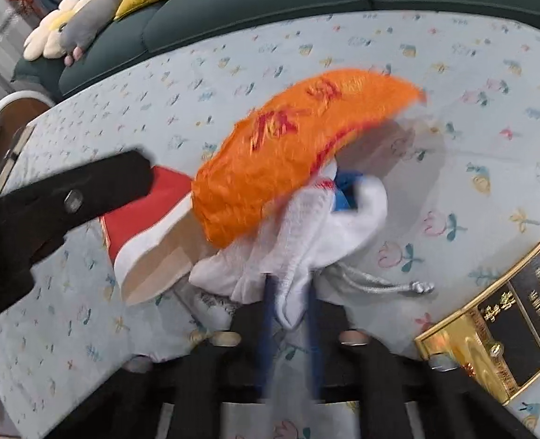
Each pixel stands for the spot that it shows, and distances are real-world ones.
distance between pixel (x=71, y=385) and pixel (x=77, y=268)	4 in
distance camera to pixel (x=83, y=209)	3 in
pixel (x=71, y=385) vs pixel (x=425, y=312) farther	pixel (x=71, y=385)
depth separation pixel (x=201, y=400) to pixel (x=77, y=268)	7 in
depth of pixel (x=521, y=85)	6 in
distance from pixel (x=83, y=209) to pixel (x=521, y=85)	11 in
est. distance pixel (x=425, y=312) to pixel (x=201, y=400)	4 in
